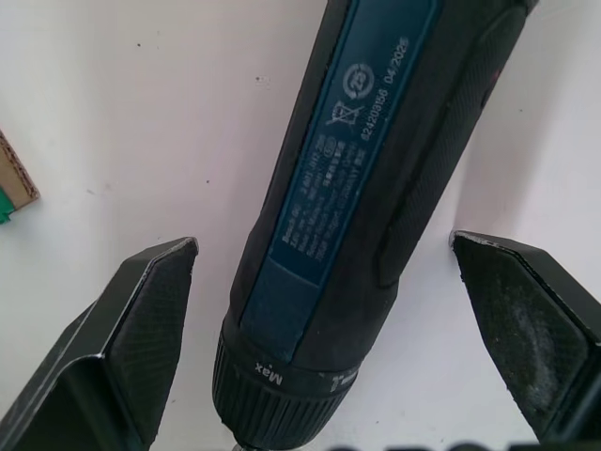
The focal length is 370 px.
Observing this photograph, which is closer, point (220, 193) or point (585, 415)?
point (585, 415)

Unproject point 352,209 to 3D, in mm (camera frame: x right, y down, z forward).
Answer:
(11, -3, 73)

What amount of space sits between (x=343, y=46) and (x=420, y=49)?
0.014m

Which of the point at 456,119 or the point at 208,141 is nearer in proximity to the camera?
the point at 456,119

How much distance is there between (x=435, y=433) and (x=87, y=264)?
136 millimetres

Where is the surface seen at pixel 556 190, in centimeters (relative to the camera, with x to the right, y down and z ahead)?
(7.1, -0.9, 9.8)

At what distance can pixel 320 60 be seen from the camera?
7.3 centimetres

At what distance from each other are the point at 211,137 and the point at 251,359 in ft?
0.206

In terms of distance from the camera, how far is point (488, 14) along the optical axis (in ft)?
0.212

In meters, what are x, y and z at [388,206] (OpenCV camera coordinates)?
(0.018, -0.003, 0.073)

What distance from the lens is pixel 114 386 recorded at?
60mm

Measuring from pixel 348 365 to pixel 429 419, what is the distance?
5.0cm

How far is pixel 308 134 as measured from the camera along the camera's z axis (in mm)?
74

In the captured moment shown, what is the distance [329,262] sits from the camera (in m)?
0.079

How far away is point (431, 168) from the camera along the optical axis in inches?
2.84

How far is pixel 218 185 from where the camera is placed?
111mm

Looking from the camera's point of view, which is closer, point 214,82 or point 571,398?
point 571,398

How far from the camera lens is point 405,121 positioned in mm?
67

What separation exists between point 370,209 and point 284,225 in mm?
19

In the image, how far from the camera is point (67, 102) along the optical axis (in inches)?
4.52

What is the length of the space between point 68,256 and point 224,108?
85 millimetres
